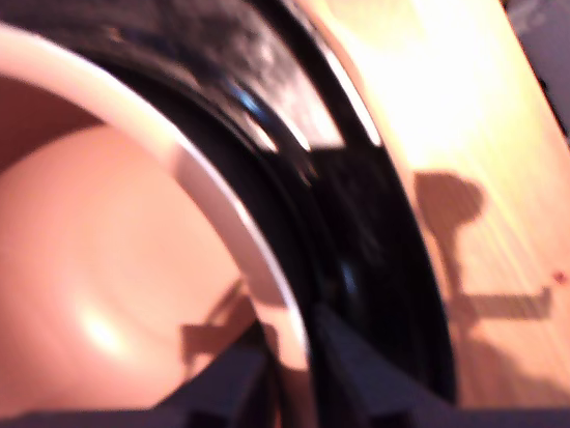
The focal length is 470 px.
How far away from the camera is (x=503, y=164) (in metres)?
0.28

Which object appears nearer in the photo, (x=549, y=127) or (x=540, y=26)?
(x=549, y=127)

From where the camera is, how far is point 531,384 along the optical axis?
0.29 meters

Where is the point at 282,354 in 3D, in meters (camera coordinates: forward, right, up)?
(0.108, -0.001, -0.032)

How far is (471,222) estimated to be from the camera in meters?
0.29

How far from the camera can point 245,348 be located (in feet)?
0.34

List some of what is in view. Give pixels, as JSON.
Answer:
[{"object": "pot", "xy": [203, 183]}]

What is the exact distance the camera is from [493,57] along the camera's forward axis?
27.2 centimetres

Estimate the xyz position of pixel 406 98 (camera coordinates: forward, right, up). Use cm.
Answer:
(28.3, 7.3, 6.9)

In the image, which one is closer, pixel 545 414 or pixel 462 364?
pixel 545 414

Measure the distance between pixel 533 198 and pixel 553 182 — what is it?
1.4cm

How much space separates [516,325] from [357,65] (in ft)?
0.61

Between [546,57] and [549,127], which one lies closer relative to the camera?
[549,127]

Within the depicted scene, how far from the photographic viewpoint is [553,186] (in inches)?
10.86

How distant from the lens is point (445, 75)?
10.93 inches

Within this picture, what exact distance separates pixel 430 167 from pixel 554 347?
0.13 m

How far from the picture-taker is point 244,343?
0.348 feet

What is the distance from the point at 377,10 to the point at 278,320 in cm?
23.4
